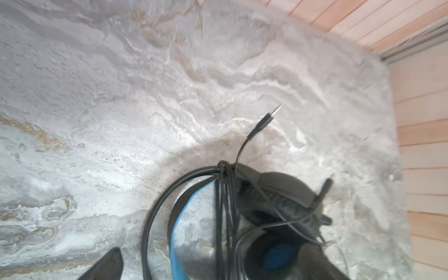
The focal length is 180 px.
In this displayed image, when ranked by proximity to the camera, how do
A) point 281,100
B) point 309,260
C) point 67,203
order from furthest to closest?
point 281,100
point 67,203
point 309,260

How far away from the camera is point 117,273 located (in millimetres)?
82

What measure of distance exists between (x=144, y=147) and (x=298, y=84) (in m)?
0.315

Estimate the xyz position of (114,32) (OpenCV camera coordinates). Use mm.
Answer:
(-135, -122, 220)

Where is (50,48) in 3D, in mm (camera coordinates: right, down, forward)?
(-185, -91, 185)

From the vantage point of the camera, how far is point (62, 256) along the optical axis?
0.532 feet

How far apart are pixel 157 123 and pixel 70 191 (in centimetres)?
11.6

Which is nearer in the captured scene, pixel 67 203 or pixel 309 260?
pixel 309 260

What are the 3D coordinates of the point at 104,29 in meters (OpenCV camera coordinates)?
(-0.145, -0.123, 0.214)

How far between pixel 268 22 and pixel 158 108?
269 millimetres

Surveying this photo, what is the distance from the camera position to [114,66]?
0.214 metres

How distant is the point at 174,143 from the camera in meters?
0.236

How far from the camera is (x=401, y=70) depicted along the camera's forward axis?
61.2 cm

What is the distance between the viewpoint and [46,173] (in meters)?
0.167

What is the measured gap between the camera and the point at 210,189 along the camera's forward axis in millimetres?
252

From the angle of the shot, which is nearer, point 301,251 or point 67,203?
point 301,251

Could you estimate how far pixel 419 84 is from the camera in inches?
22.88

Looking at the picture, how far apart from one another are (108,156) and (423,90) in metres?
0.808

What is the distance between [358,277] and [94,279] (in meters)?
0.523

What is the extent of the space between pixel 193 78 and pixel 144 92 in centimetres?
7.2

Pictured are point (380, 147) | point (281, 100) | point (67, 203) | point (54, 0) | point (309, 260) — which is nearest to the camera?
point (309, 260)

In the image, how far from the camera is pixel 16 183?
15.4cm

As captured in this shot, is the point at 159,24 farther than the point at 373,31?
No
